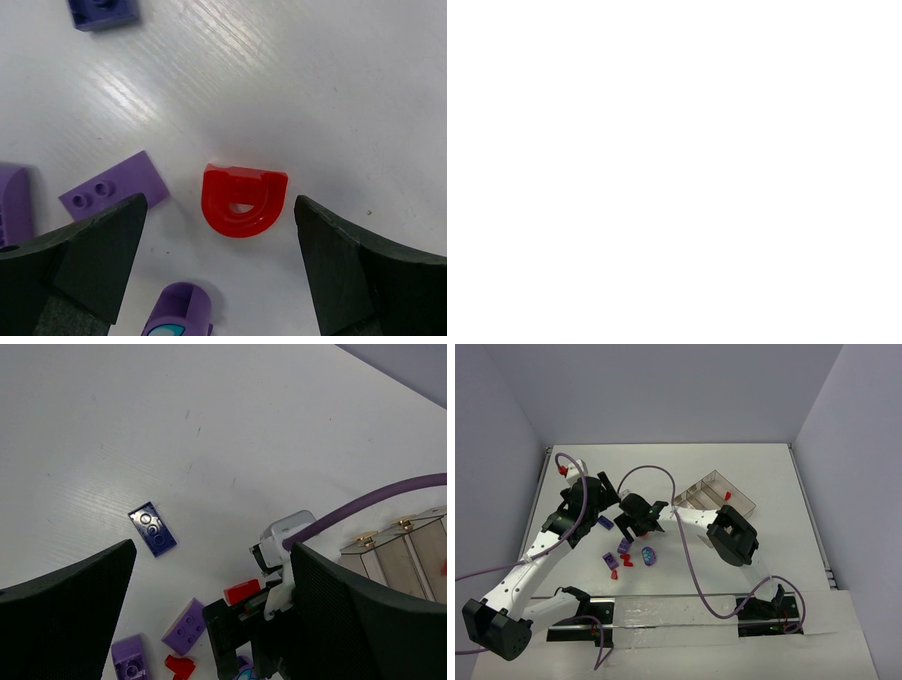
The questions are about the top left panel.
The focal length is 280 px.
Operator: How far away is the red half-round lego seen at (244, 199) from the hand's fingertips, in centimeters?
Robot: Distance is 1.5 cm.
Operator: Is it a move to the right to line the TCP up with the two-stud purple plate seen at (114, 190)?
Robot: No
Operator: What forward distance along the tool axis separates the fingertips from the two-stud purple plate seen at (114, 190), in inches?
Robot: Approx. 0.2 in.
